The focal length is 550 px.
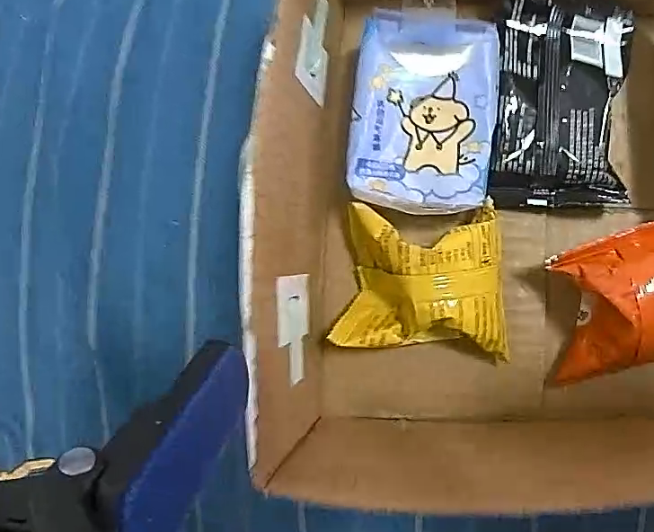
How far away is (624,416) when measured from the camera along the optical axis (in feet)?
0.870

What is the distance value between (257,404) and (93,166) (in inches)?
8.10

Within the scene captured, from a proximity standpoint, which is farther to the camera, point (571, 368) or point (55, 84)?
point (55, 84)

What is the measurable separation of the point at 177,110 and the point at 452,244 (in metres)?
0.185

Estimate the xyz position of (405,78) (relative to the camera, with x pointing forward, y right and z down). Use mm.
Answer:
(254, 36, -90)

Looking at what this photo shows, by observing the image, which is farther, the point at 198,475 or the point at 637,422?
the point at 637,422

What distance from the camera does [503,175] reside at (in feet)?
0.858

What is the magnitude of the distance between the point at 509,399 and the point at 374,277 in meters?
0.098

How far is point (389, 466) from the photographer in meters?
0.219

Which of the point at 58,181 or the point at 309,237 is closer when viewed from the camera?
the point at 309,237

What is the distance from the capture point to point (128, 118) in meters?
0.322

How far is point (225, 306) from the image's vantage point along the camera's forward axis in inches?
12.24

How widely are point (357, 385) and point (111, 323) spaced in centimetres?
15.4

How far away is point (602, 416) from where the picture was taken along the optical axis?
268 mm

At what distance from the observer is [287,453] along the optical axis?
22.8 centimetres

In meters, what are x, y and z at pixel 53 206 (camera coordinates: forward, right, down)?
(0.329, -0.181, -0.031)

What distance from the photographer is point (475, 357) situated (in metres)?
0.281
